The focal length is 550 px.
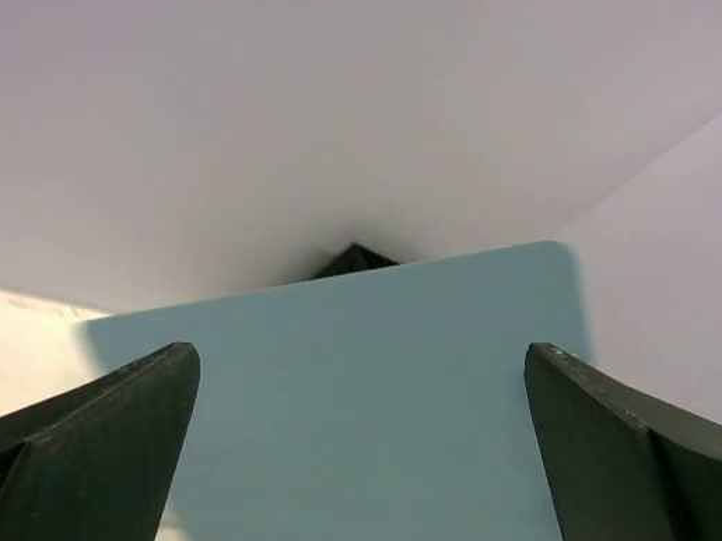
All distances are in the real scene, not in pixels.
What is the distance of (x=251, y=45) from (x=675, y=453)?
0.488m

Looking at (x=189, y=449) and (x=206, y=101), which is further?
(x=206, y=101)

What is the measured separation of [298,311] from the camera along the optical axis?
298mm

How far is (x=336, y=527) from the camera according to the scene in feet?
1.159

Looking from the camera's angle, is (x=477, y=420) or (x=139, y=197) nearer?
(x=477, y=420)

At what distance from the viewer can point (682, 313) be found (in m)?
0.782

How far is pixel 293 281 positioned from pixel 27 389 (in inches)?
13.45

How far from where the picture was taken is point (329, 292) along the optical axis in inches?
11.29

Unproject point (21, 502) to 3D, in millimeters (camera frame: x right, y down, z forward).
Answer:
(-49, 33, 78)

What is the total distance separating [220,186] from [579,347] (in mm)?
447

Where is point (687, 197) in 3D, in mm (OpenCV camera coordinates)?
(500, -112, 816)

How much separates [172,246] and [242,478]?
0.354 meters

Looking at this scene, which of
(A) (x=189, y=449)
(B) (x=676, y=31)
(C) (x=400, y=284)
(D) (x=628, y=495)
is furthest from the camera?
(B) (x=676, y=31)

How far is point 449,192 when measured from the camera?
732 mm

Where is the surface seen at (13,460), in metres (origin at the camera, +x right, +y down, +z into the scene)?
(-0.049, 0.027, 0.077)

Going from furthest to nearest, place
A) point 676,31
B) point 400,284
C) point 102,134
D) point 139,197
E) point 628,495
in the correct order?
point 676,31 → point 139,197 → point 102,134 → point 400,284 → point 628,495

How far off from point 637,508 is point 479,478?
0.757 feet

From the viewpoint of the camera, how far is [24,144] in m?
0.490

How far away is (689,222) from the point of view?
806 millimetres

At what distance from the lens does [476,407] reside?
0.282 m

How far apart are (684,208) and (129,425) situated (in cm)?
89.8

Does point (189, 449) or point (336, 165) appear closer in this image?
point (189, 449)

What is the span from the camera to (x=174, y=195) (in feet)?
1.926
